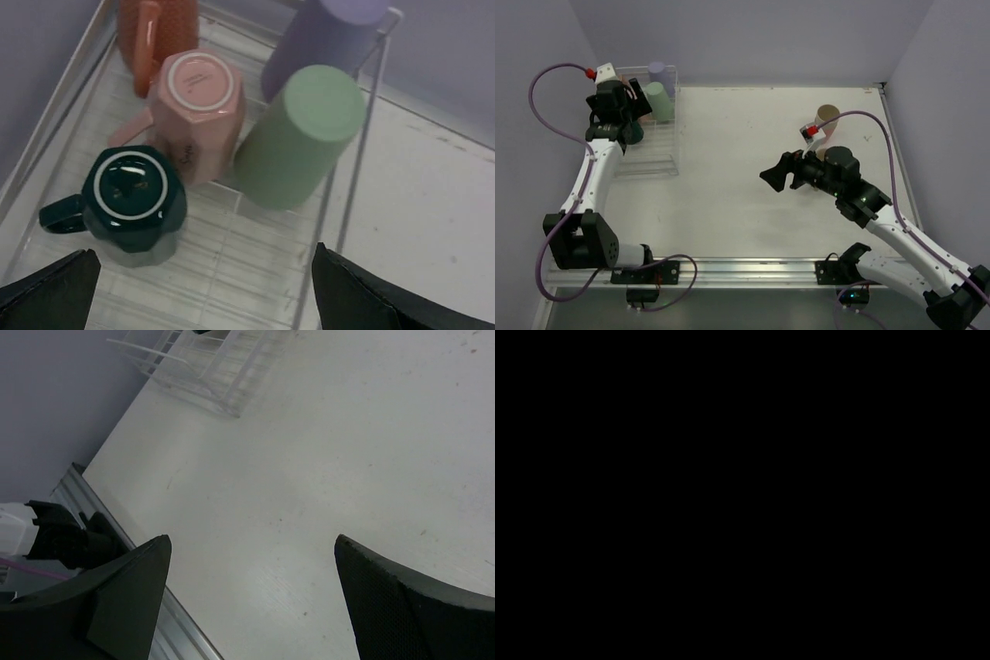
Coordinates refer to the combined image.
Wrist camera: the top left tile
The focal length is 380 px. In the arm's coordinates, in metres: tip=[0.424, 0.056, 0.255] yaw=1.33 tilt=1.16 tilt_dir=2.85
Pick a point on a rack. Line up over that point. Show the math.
Rack: pixel (197, 301)
Where the gripper would land: (180, 315)
Error right in the picture ≈ 0.016 m
Error up in the picture ≈ 0.014 m
Picture right, in the arm's axes = (cos(yaw), sin(yaw)) = (cos(1.33), sin(1.33)) = (0.238, 0.971)
Picture up, in the arm's axes = (-sin(yaw), cos(yaw)) = (-0.971, 0.238)
Move = error right × picture right + error up × picture up = 0.016 × (0.238, 0.971) + 0.014 × (-0.971, 0.238) = (-0.010, 0.019) m
New position = tip + move = (0.424, 0.056) + (-0.010, 0.019) = (0.414, 0.075) m
Length of the move = √((-0.010)² + 0.019²) = 0.021 m
Lined up already (within 0.02 m)? 0.021 ≥ 0.02, so no
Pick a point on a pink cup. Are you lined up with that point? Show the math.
Pink cup: pixel (197, 101)
Where the gripper would land: (180, 315)
Error right in the picture ≈ 0.002 m
Error up in the picture ≈ 0.136 m
Picture right, in the arm's axes = (cos(yaw), sin(yaw)) = (cos(1.33), sin(1.33)) = (0.238, 0.971)
Picture up, in the arm's axes = (-sin(yaw), cos(yaw)) = (-0.971, 0.238)
Move = error right × picture right + error up × picture up = 0.002 × (0.238, 0.971) + 0.136 × (-0.971, 0.238) = (-0.132, 0.034) m
New position = tip + move = (0.424, 0.056) + (-0.132, 0.034) = (0.292, 0.090) m
Length of the move = √((-0.132)² + 0.034²) = 0.136 m
Lined up (within 0.02 m)? 0.136 ≥ 0.02, so no
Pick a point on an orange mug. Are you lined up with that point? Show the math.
Orange mug: pixel (158, 25)
Where the gripper would land: (180, 315)
Error right in the picture ≈ -0.031 m
Error up in the picture ≈ 0.227 m
Picture right, in the arm's axes = (cos(yaw), sin(yaw)) = (cos(1.33), sin(1.33)) = (0.238, 0.971)
Picture up, in the arm's axes = (-sin(yaw), cos(yaw)) = (-0.971, 0.238)
Move = error right × picture right + error up × picture up = -0.031 × (0.238, 0.971) + 0.227 × (-0.971, 0.238) = (-0.228, 0.024) m
New position = tip + move = (0.424, 0.056) + (-0.228, 0.024) = (0.196, 0.080) m
Length of the move = √((-0.228)² + 0.024²) = 0.229 m
Lined up (within 0.02 m)? 0.229 ≥ 0.02, so no
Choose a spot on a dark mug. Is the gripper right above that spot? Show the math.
Dark mug: pixel (133, 204)
Where the gripper would land: (180, 315)
Error right in the picture ≈ -0.037 m
Error up in the picture ≈ 0.059 m
Picture right, in the arm's axes = (cos(yaw), sin(yaw)) = (cos(1.33), sin(1.33)) = (0.238, 0.971)
Picture up, in the arm's axes = (-sin(yaw), cos(yaw)) = (-0.971, 0.238)
Move = error right × picture right + error up × picture up = -0.037 × (0.238, 0.971) + 0.059 × (-0.971, 0.238) = (-0.066, -0.022) m
New position = tip + move = (0.424, 0.056) + (-0.066, -0.022) = (0.358, 0.034) m
Length of the move = √((-0.066)² + (-0.022)²) = 0.070 m
Lined up (within 0.02 m)? 0.070 ≥ 0.02, so no
